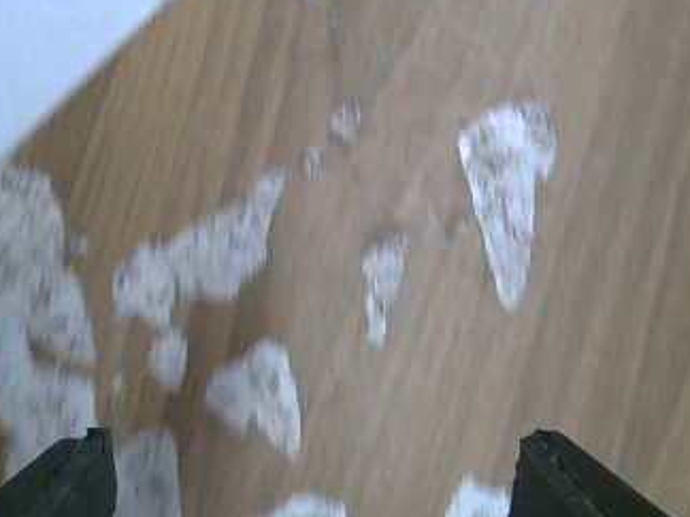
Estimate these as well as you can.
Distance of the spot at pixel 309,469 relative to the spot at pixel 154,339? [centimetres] Around 3.3 centimetres.
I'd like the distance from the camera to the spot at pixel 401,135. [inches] Maybe 5.2 inches.
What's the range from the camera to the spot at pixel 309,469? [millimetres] Somewhere near 134 millimetres.
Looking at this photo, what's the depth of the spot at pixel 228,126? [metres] The depth is 0.122 metres.
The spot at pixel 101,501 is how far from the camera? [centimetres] 9.3 centimetres or so.
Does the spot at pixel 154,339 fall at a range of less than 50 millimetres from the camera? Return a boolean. False
